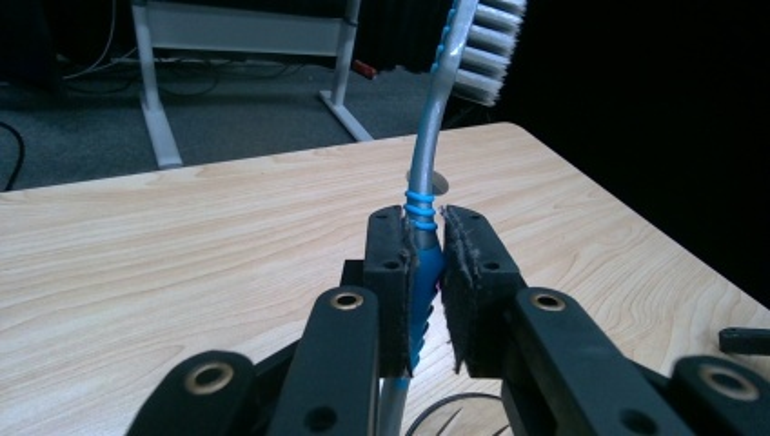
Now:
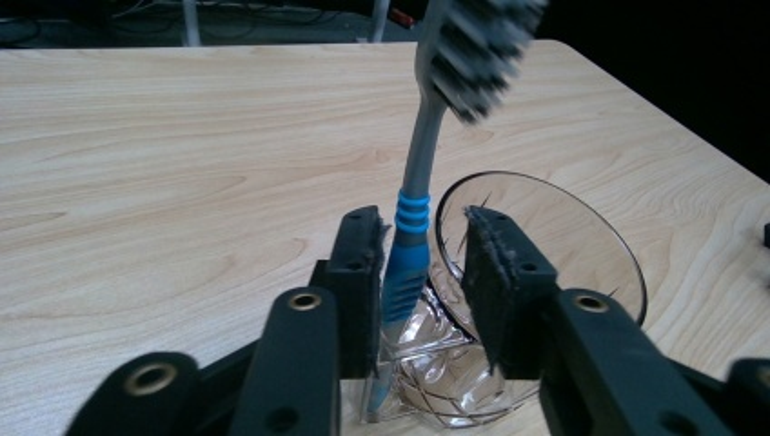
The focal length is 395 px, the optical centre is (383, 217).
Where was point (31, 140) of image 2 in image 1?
out of view
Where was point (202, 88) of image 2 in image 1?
[140, 228]
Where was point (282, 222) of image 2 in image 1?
hidden
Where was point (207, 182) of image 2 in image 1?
[139, 360]
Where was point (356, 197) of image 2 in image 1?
hidden
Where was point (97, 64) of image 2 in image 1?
[18, 211]
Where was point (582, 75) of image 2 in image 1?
[535, 161]
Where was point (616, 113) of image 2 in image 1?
[571, 204]
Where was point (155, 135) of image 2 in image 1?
[80, 301]
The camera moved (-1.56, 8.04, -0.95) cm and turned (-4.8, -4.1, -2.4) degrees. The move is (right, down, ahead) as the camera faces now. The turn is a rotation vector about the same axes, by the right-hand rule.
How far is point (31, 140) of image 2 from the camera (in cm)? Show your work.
Same point in image 1: out of view, so can't triangulate
Depth by eye ≈ 24.1 cm
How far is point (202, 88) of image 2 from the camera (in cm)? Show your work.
Same point in image 1: (140, 228)
Lens distortion: small
Without the rotation = (140, 228) rotated by (4.8, 4.1, 2.4) degrees = (177, 186)
Shift in y = 186 - 88 = 98 px
Pixels from centre = 186 - 217 = -31 px
Depth = (focal length * move down - pixels from centre * move ahead) / shift = (395 * 8.04 - (-31) * (-0.95)) / 98 = (3175.8 - 29.45) / 98 = 3146.35 / 98 = 32.1 cm
